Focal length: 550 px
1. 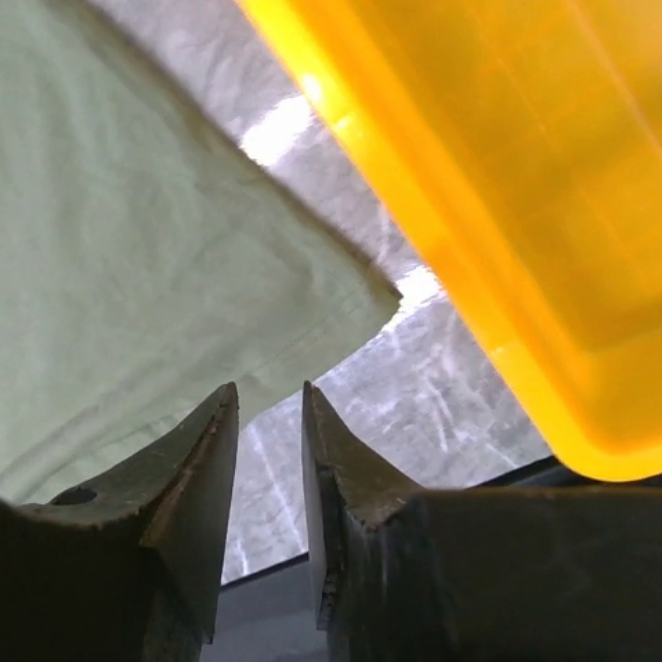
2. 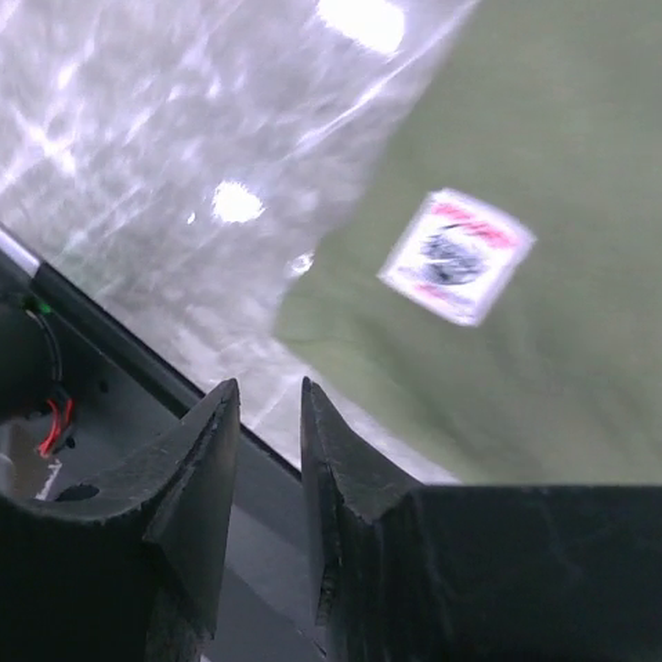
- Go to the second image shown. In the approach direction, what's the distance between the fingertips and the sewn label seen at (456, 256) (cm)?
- 8 centimetres.
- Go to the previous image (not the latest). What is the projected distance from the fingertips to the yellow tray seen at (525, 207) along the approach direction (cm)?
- 8 centimetres.
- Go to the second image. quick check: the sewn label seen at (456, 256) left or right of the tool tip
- Right.
